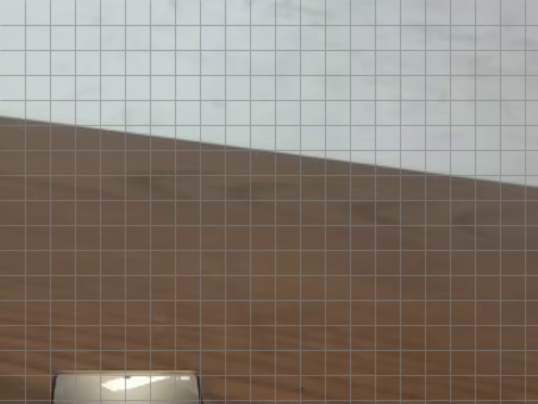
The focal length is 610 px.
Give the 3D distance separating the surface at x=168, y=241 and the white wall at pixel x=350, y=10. Approx. 285 mm.
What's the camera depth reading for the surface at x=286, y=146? Approx. 633 mm.
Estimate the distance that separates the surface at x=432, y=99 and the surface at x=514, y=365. Approx. 307 mm.
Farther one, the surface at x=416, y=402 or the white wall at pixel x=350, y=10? The white wall at pixel x=350, y=10.
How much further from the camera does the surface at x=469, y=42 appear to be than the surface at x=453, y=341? Approx. 196 mm.
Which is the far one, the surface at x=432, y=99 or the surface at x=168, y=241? The surface at x=432, y=99.
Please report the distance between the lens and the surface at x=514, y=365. Approx. 403 mm.
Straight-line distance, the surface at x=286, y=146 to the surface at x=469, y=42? Approx. 200 mm.
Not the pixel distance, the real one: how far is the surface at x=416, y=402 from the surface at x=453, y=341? Approx. 73 mm.
